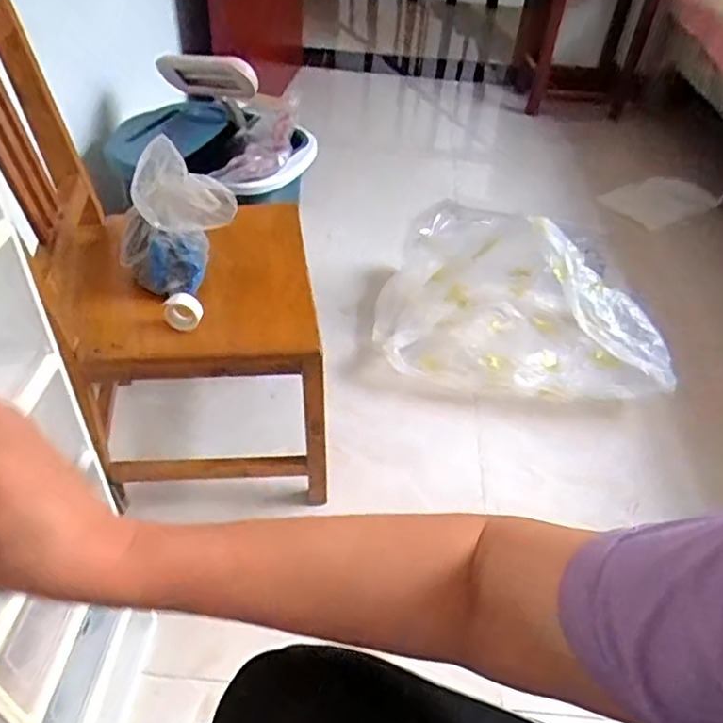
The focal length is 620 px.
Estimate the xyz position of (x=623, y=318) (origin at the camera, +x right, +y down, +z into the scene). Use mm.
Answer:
(490, -81, 1160)

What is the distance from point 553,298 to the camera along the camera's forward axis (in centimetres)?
140.3

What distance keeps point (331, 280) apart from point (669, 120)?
1880 millimetres

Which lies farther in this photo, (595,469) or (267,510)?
(595,469)

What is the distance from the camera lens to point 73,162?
2.764 ft

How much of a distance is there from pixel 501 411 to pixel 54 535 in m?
0.998

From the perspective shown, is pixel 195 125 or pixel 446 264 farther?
pixel 446 264

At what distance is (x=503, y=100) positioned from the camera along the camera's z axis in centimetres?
229.4

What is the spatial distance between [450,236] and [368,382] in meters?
0.578

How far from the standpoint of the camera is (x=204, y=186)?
2.321 ft

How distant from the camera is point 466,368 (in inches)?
49.04

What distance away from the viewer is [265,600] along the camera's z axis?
0.335 m

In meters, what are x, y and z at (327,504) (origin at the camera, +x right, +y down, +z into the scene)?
(-0.056, 0.237, 1.022)

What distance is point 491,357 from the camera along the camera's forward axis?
1267 millimetres

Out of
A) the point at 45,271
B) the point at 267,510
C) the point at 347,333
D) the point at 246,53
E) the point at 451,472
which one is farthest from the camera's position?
the point at 246,53

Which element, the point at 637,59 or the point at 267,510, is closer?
the point at 267,510

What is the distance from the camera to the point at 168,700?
0.742m

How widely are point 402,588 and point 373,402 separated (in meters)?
0.828

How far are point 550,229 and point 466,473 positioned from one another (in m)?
0.478

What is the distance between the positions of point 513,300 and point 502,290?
3.2 cm

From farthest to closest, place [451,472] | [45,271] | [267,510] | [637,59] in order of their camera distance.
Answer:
[637,59] > [451,472] > [267,510] > [45,271]

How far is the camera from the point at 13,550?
300 millimetres

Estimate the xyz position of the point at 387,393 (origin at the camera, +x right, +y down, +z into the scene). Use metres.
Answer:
(0.051, 0.062, 1.202)
